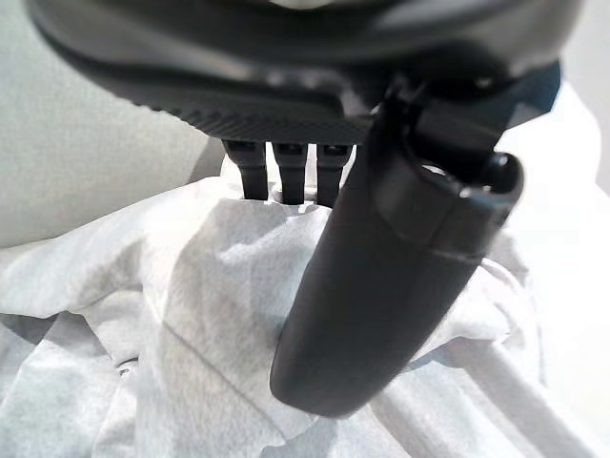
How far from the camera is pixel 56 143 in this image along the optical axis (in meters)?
0.16

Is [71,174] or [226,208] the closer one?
[226,208]

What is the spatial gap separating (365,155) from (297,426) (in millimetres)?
96

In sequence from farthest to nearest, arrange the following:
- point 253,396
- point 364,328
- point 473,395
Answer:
point 473,395 → point 253,396 → point 364,328

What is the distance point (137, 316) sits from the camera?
0.14m

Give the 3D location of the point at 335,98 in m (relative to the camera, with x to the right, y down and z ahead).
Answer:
(0.003, -0.027, 0.055)

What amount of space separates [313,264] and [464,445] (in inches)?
4.77

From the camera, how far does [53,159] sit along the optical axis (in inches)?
6.56

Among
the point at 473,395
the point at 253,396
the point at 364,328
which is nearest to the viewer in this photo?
the point at 364,328

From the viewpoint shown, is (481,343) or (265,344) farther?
(481,343)

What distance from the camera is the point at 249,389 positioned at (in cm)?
10.1

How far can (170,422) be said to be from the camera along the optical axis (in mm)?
98

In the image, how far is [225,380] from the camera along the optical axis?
100 mm

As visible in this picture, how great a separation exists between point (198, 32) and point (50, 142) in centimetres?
17.9

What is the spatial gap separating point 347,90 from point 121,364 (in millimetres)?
167

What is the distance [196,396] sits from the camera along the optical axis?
99 millimetres

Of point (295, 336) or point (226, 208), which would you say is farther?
point (226, 208)

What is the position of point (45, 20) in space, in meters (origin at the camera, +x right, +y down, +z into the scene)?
(-0.042, -0.033, 0.042)

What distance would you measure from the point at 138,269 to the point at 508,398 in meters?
0.18

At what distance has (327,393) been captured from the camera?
87mm

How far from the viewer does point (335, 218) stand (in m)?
0.06

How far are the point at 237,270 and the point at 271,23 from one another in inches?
3.16

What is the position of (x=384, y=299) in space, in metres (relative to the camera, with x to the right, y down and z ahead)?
(0.014, 0.012, 0.060)
